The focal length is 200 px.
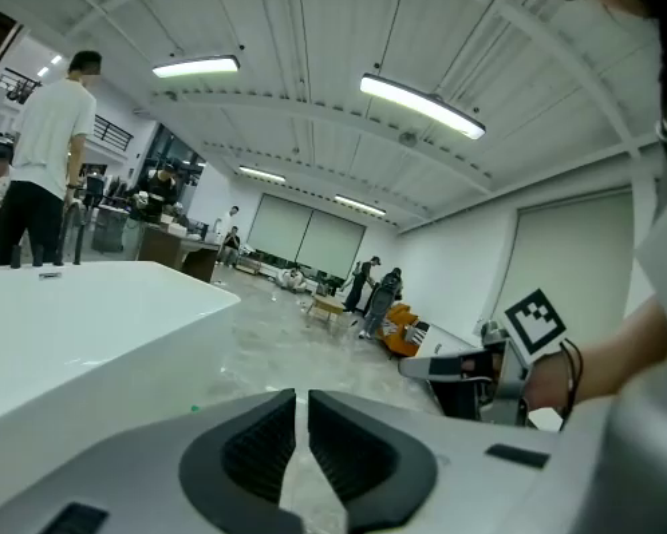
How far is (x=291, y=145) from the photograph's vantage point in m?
3.643

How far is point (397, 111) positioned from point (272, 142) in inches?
100.68

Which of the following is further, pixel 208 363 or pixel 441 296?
pixel 441 296

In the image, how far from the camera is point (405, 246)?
5265 mm

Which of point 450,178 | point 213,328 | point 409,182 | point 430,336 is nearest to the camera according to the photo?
point 213,328

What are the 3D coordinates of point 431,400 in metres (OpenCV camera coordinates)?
(1.174, 1.473, 1.952)

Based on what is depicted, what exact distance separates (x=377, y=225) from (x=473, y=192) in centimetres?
244.9

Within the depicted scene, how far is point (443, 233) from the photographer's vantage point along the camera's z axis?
3996 mm

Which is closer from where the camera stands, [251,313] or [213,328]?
[213,328]

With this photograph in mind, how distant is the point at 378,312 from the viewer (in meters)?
3.517

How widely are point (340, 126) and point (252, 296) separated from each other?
3030 millimetres

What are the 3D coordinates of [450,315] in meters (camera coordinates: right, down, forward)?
(1.829, 0.702, 2.943)

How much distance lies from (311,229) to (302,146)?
2.051 meters

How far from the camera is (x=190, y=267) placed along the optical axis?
215.6cm

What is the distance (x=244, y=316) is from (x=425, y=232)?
4.411m

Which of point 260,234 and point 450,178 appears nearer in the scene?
point 450,178

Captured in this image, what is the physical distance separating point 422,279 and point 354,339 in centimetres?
203.9

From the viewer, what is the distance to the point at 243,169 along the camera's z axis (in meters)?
4.425

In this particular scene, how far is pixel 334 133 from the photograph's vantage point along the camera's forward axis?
3004 millimetres

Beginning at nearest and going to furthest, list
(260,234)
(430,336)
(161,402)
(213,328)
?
(161,402)
(213,328)
(430,336)
(260,234)

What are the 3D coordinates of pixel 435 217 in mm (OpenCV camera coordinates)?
(2204, -1080, 4237)

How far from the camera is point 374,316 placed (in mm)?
3527

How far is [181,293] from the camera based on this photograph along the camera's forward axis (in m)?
0.804
